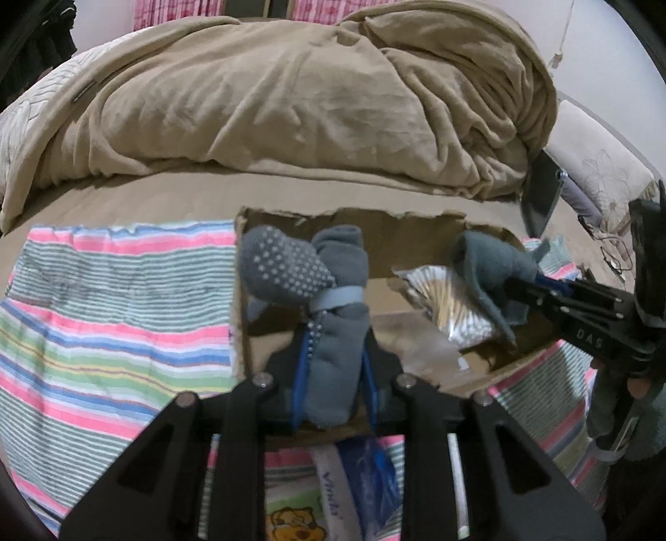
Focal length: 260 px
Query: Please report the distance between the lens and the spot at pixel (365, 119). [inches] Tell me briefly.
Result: About 11.9 inches from the camera.
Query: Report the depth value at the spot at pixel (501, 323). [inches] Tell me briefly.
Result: 6.5 inches.
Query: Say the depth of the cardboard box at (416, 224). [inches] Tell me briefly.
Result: It's roughly 7.1 inches from the lens.
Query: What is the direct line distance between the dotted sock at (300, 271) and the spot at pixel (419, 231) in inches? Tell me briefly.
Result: Somewhere around 5.0 inches.
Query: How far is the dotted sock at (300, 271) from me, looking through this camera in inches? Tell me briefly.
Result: I'd say 3.6 inches.
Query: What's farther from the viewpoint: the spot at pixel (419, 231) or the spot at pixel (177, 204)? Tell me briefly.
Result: The spot at pixel (177, 204) is deeper.
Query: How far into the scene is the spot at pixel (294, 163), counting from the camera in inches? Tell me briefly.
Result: It's roughly 13.1 inches from the lens.
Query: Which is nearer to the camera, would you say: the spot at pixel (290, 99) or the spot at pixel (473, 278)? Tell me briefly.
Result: The spot at pixel (473, 278) is closest.
